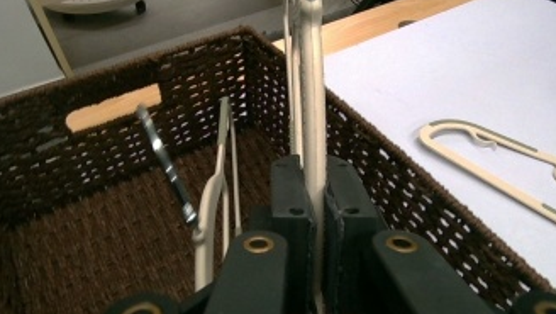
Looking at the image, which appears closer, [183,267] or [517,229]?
[183,267]

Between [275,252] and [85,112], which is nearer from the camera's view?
[275,252]

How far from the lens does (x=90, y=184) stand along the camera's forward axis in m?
0.338

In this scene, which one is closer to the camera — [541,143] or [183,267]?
[183,267]

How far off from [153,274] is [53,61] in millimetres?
1262

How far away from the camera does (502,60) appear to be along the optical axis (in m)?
0.529

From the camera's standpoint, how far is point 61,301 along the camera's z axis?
27.6 cm

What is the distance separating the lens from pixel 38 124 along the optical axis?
279 millimetres

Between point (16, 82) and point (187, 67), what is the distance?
1.234 metres

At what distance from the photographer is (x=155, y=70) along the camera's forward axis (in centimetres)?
30.8

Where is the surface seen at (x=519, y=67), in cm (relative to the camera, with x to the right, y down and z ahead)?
(33.8, -12.5, 52.0)

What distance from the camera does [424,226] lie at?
0.235m

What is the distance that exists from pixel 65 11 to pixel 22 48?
0.516 m

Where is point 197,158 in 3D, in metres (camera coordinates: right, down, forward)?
(-0.082, 0.002, 0.375)

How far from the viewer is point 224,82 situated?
0.359 meters

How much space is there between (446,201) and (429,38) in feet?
1.411

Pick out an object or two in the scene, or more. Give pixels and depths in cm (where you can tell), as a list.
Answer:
- cream hanger [311,89]
- wicker basket [16,172]: 29.1 cm

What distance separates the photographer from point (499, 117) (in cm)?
44.6
